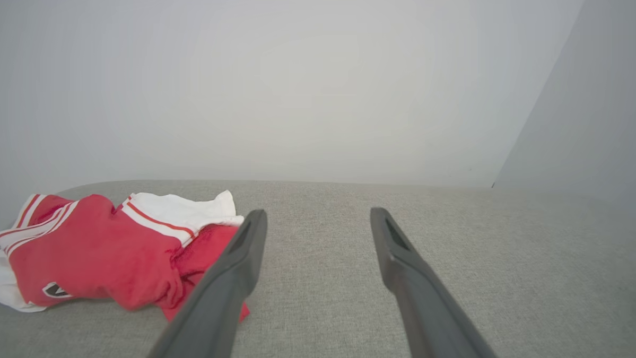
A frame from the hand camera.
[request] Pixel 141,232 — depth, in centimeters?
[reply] 23.1 cm, roughly.
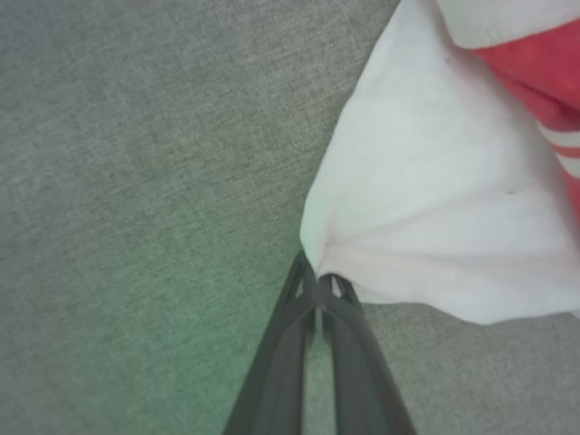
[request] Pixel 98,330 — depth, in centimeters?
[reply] 12.6 cm, roughly.
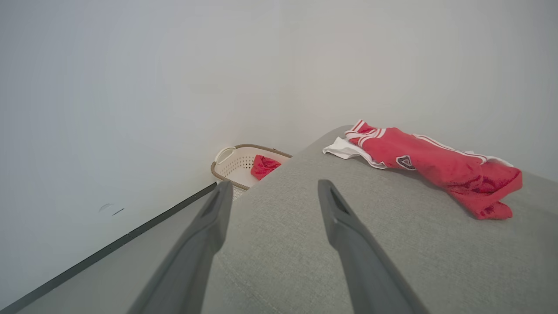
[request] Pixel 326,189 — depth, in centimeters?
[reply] 9.4 cm, roughly.
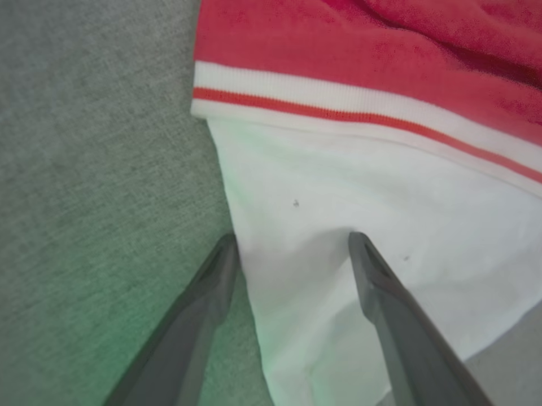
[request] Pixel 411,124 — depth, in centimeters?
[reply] 9.7 cm, roughly.
